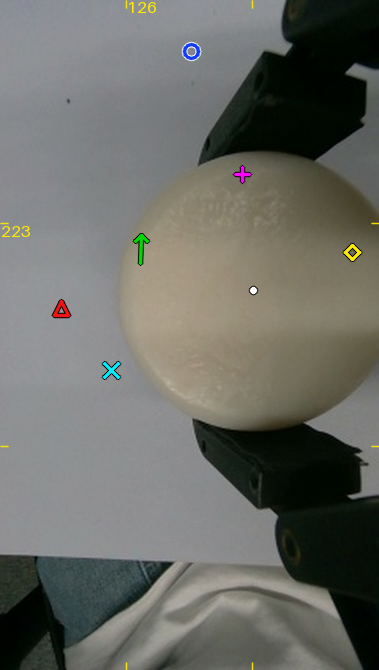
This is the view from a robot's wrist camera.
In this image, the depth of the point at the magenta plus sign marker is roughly 7.0 cm.
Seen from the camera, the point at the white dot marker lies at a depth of 6.9 cm.
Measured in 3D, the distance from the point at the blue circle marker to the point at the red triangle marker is 10.3 cm.
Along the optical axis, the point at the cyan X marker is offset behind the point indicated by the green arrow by 5.4 cm.
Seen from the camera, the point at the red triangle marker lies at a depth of 12.9 cm.
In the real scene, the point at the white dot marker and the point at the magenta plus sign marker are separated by 2.4 cm, point to point.
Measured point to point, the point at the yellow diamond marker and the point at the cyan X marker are 9.1 cm apart.
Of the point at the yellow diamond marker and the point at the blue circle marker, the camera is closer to the point at the yellow diamond marker.
